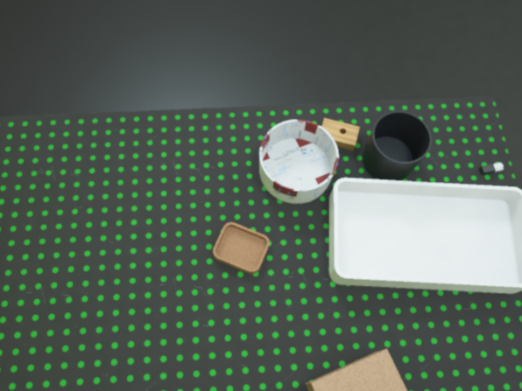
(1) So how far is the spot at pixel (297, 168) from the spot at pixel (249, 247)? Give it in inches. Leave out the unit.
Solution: 6.3
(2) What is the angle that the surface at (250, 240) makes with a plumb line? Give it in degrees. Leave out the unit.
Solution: 89
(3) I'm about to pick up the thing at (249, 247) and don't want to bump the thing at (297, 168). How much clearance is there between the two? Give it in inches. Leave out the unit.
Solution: 2.8
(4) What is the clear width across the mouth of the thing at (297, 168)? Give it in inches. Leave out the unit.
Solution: 4.7
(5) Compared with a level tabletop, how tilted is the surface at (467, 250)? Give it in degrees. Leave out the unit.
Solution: 0
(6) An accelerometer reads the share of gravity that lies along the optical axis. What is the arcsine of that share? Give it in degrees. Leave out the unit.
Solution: 68
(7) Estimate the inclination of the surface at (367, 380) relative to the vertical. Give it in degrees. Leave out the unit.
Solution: 90
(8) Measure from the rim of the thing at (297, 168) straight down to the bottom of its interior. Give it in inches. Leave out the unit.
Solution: 2.2
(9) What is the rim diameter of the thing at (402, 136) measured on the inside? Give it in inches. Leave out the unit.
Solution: 3.4
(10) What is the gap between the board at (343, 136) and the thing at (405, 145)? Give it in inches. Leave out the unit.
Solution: 0.6
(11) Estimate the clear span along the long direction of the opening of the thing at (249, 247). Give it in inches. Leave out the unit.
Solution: 2.7
